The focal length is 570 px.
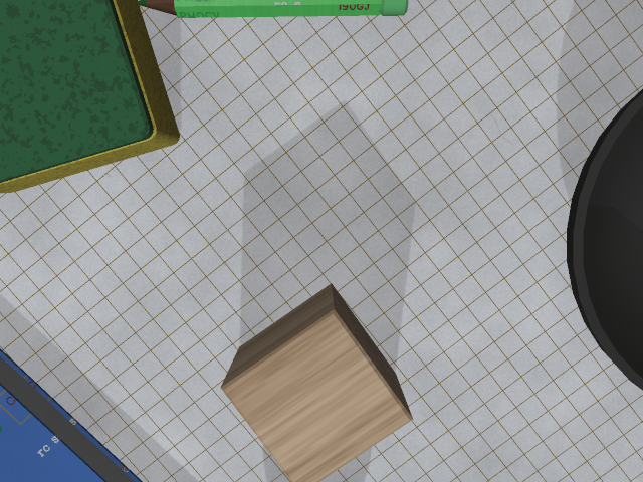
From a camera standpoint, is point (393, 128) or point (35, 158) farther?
point (393, 128)

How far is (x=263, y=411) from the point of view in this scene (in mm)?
168

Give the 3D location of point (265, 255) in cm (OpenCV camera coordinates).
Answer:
(-2.0, 0.5, 20.5)

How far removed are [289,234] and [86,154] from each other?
73mm

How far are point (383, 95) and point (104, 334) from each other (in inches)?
5.21

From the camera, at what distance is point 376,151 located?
200 mm

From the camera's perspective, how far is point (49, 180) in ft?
0.64

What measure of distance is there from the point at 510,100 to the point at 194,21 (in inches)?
4.45

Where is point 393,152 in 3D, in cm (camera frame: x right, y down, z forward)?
(2.5, -3.1, 20.0)

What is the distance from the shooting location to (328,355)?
16.7 centimetres

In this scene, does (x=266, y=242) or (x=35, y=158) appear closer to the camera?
(x=35, y=158)

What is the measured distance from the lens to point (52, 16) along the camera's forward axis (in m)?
0.16

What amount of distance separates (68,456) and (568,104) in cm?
21.3

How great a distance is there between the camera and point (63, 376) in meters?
0.21

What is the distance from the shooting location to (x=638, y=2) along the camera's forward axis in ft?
0.64

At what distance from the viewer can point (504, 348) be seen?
209 millimetres
